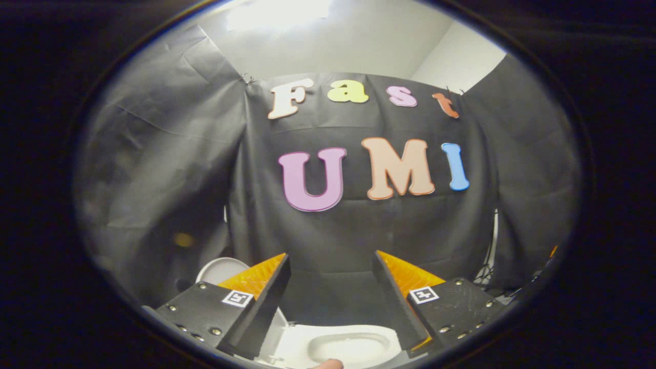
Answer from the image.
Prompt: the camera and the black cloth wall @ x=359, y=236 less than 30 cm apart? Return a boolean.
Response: False

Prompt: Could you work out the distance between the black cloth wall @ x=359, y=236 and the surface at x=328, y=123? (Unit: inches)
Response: approx 25.9 in

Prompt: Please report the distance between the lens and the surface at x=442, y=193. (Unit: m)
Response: Somewhere near 0.699 m.

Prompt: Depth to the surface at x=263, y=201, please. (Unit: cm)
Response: Estimated at 75.2 cm.

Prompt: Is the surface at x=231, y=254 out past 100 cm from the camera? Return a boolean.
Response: False

